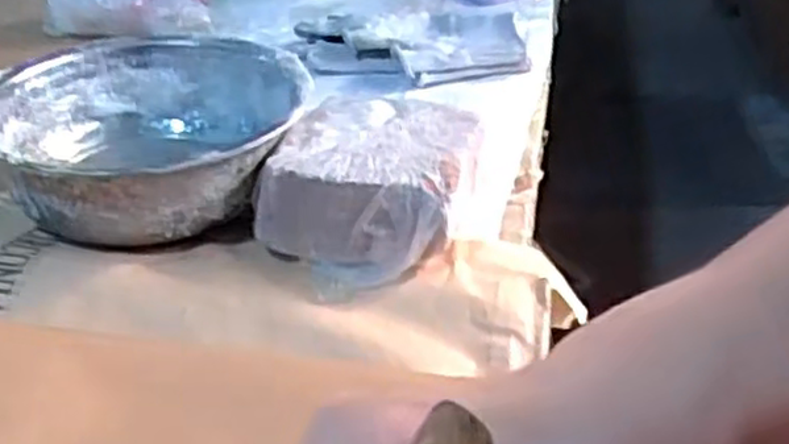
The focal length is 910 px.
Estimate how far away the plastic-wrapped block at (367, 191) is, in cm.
56.6
